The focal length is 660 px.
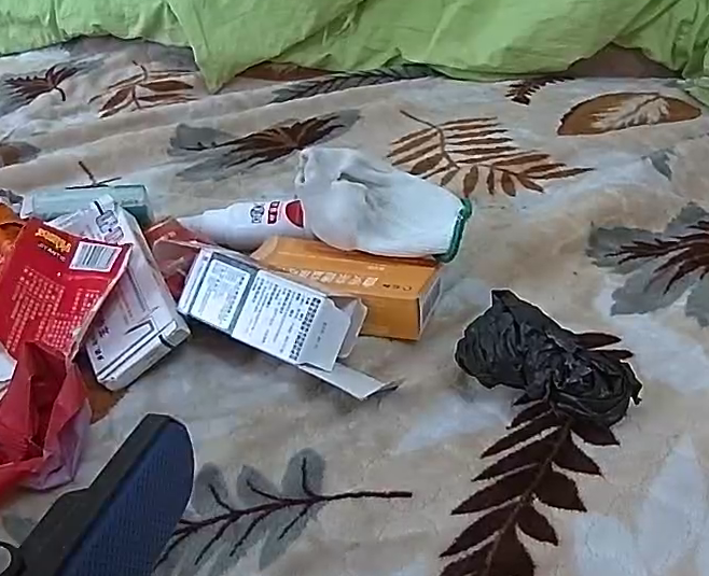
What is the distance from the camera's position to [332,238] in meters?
0.352

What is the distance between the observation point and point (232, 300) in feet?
1.022

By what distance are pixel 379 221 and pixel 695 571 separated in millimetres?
230

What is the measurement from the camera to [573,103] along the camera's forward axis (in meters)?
0.595

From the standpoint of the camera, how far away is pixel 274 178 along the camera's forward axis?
49.0 centimetres

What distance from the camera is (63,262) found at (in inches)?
13.42

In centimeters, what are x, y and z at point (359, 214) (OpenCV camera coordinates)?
(0.2, -3.8, 34.5)

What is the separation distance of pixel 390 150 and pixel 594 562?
37.4 centimetres

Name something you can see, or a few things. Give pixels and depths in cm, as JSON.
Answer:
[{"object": "crumpled black bag", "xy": [547, 355], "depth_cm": 27.2}, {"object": "crumpled red wrapper", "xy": [11, 431], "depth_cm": 25.0}, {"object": "red packet", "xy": [46, 292], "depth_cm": 33.1}, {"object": "white tube", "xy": [252, 219], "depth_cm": 39.9}, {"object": "white sock", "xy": [370, 206], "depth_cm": 34.9}]

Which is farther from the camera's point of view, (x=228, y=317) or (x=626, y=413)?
(x=228, y=317)

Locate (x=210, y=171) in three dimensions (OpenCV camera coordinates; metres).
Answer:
(-0.110, -0.086, 0.489)

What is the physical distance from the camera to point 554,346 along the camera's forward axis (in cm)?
27.4

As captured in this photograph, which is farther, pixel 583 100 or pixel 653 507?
pixel 583 100

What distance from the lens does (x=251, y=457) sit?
0.897 feet

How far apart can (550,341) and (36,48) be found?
77.8 centimetres

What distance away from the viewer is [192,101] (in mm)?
601

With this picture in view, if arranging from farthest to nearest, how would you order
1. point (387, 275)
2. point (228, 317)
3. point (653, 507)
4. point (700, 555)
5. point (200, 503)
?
point (387, 275), point (228, 317), point (200, 503), point (653, 507), point (700, 555)

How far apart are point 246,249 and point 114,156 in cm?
19.2
